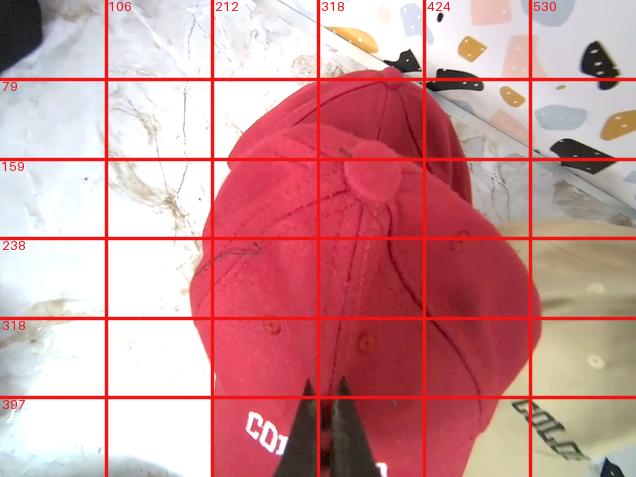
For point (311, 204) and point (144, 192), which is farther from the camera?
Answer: point (144, 192)
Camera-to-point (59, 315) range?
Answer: about 22.8 cm
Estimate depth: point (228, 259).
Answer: about 10.5 cm
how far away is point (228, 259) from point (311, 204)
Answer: about 3.9 cm
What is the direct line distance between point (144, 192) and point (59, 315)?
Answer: about 11.6 cm
